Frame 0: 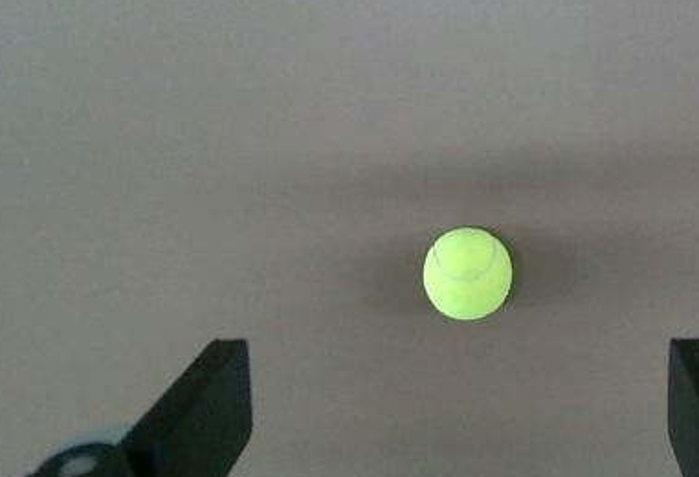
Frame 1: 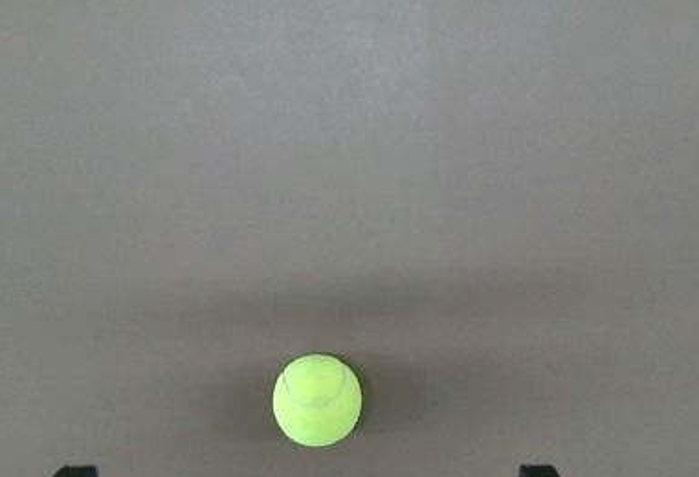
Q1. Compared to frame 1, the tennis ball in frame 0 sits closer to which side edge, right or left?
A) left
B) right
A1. B)

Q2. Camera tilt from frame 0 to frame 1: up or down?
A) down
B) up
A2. B)

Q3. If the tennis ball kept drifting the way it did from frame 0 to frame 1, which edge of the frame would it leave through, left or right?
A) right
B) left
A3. B)

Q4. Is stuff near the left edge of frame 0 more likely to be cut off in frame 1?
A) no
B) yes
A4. B)

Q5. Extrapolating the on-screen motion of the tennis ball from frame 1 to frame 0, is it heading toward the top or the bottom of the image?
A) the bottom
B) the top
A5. B)

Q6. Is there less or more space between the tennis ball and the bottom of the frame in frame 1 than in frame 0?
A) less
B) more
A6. A)

